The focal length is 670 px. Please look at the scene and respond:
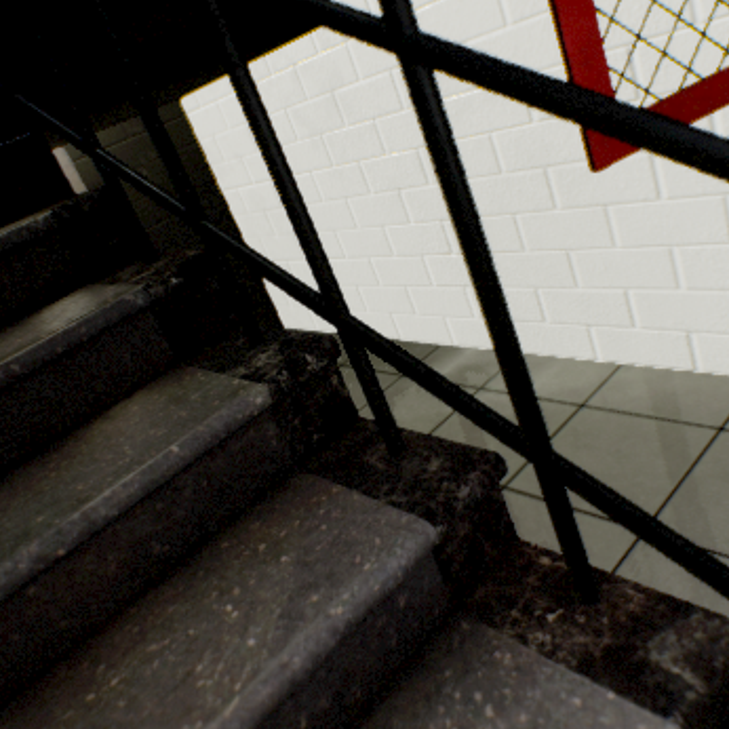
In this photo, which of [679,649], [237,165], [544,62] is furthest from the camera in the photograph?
[237,165]

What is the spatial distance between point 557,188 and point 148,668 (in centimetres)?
216

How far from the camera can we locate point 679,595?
1.73 meters

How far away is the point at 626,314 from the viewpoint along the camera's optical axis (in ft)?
8.45

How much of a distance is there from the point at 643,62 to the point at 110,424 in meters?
1.84

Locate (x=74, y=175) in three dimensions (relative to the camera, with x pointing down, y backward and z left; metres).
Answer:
(-1.05, -3.65, 1.61)

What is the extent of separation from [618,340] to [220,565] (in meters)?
2.10

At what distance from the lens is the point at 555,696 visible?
2.73ft

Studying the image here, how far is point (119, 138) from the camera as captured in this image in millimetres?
3803

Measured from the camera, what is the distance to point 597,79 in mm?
1257

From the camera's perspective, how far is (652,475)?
2126mm

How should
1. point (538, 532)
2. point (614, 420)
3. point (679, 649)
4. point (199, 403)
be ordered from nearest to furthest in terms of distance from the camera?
point (679, 649) → point (199, 403) → point (538, 532) → point (614, 420)

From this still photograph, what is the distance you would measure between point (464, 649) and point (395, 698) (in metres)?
0.11

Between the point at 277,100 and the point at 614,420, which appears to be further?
the point at 277,100

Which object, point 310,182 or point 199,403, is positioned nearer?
point 199,403

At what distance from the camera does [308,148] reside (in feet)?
11.1

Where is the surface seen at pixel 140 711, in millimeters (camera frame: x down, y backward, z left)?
(410, -808, 268)

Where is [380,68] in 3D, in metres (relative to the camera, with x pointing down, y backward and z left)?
(-1.23, -2.76, -0.06)

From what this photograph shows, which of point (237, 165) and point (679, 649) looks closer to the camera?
point (679, 649)

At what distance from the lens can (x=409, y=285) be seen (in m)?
3.41

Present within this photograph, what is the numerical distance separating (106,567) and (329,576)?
337 mm

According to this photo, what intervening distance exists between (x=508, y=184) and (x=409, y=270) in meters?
0.83

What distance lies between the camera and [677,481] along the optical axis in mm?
2063
